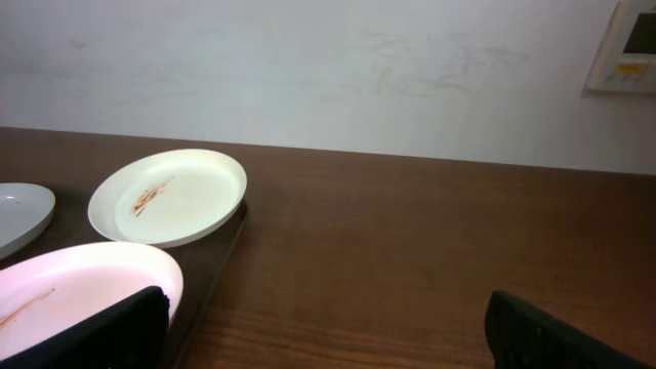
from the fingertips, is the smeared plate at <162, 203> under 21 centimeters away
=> Nope.
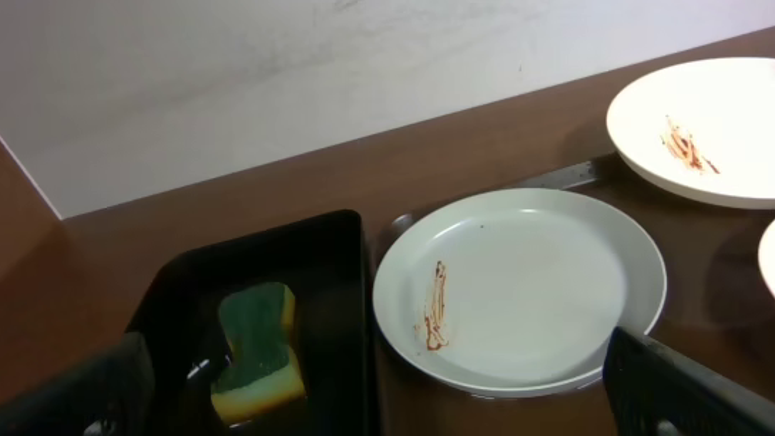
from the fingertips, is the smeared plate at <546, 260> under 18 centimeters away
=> Nope.
